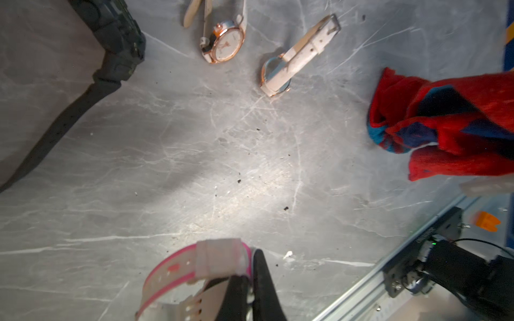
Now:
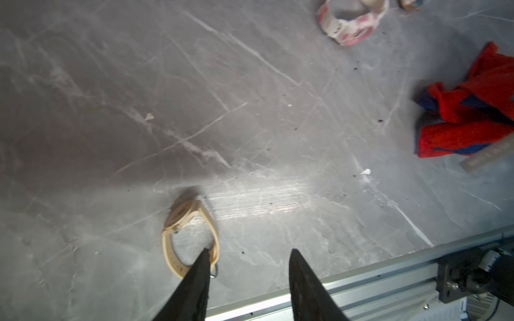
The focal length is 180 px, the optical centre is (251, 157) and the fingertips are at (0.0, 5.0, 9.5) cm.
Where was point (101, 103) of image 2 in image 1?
out of view
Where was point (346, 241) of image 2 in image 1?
[288, 312]
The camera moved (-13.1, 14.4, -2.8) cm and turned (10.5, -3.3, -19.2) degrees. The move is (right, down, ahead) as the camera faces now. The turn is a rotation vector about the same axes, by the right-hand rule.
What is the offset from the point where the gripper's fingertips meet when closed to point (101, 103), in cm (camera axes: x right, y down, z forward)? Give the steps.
In image 1: out of view, so can't triangulate
Depth ≈ 15.2 cm
Right of the camera ≈ -12.6 cm
Down from the camera ≈ -4.3 cm
From the fingertips = (right, down, depth) - fingertips = (-12.6, -4.3, 15.2) - (0.0, 5.0, 9.5) = (-12.6, -9.3, 5.7) cm
Between the fingers? no
